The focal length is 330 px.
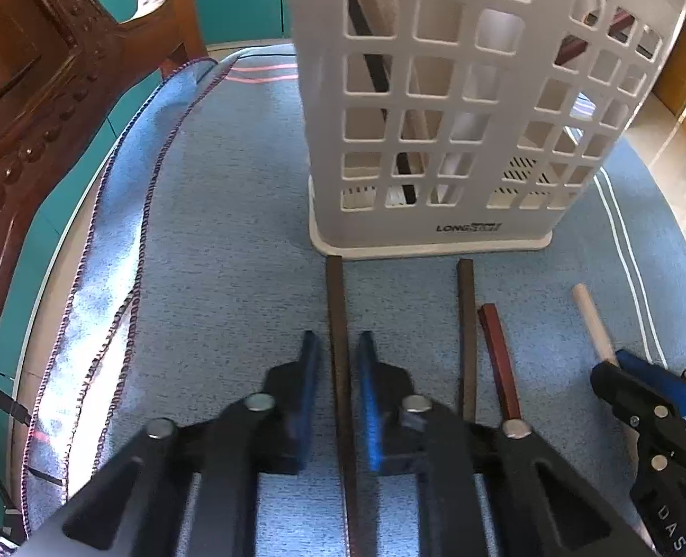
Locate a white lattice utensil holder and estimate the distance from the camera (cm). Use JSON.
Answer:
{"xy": [451, 96], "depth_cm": 8.0}

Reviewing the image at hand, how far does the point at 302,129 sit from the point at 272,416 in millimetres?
171

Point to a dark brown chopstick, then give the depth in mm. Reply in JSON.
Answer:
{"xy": [335, 302], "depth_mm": 137}

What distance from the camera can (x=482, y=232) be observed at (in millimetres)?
145

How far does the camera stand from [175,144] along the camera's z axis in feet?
0.535

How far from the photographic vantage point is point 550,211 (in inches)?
5.24

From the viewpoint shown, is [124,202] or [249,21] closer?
[124,202]

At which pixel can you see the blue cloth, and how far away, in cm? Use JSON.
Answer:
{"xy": [223, 249], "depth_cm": 14.6}

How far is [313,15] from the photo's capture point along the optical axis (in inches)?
2.34

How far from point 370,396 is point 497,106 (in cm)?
9.7

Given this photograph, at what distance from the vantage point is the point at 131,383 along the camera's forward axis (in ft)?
0.362

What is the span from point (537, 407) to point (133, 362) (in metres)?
0.174

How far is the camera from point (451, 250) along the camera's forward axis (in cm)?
15.0

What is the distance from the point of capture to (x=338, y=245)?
14.8 centimetres

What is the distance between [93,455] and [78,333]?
0.204ft

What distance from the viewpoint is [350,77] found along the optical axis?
7.9 centimetres

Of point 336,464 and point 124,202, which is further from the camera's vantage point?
point 124,202

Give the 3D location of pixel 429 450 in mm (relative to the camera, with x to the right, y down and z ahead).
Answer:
(20, 39, 65)

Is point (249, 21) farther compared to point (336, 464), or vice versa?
point (249, 21)

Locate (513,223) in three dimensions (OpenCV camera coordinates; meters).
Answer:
(0.082, -0.026, 0.140)
